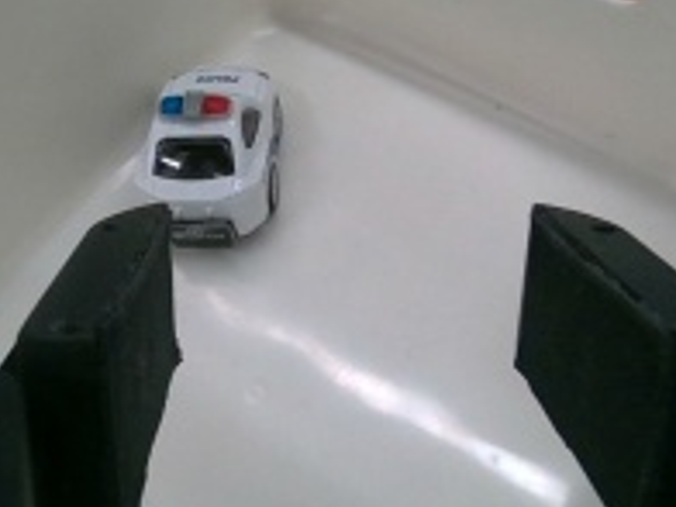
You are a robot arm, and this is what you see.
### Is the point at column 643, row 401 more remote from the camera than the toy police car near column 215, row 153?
No

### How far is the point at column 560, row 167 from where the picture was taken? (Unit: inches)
9.5 in

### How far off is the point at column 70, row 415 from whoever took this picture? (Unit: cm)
7.0 cm

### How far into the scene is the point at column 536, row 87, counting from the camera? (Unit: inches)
9.4 in

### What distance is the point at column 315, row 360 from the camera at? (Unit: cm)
21.7 cm

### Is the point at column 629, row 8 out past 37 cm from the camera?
No

